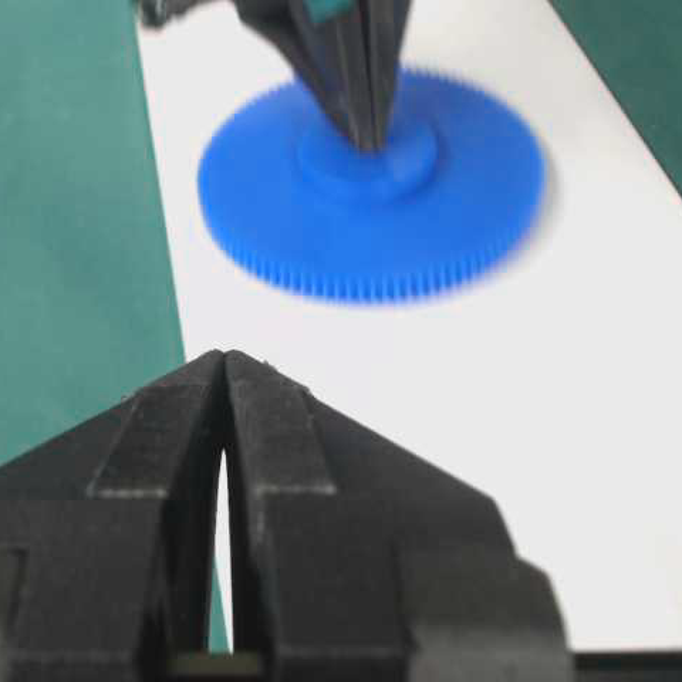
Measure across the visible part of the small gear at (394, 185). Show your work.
True size ≈ 14.9 cm
Opposite edges: (203, 208), (541, 169)
Size in the image = √((541 − 203)² + (208 − 169)²) = 340 px
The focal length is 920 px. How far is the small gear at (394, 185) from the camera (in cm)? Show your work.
Depth = focal length × true size / size in the image = 920 × 14.9 / 340 = 40.3 cm
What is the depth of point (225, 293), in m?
0.398
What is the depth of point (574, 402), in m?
0.340
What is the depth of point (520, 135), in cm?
41.3
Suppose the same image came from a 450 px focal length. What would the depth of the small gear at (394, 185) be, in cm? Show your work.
Depth = focal length × true size / size in the image = 450 × 14.9 / 340 = 19.7 cm
